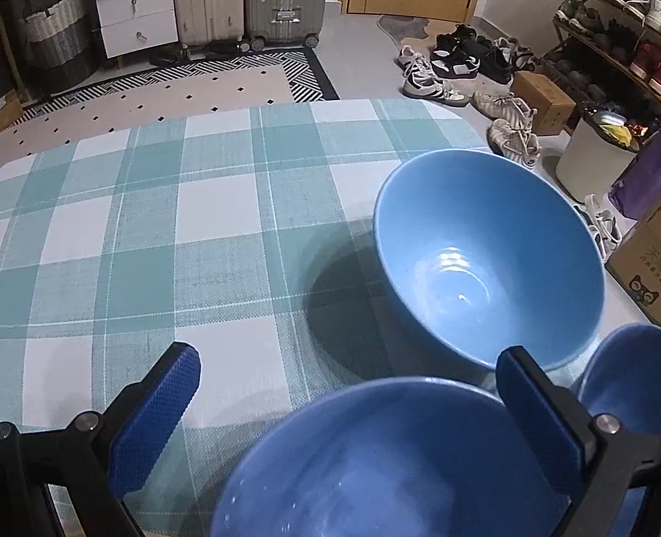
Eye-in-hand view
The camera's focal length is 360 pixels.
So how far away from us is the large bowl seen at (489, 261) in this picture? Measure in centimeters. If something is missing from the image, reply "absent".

Approximately 28.0 centimetres

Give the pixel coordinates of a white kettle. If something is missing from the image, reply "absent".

absent

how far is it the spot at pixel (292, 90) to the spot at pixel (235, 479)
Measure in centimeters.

Approximately 128.3 centimetres

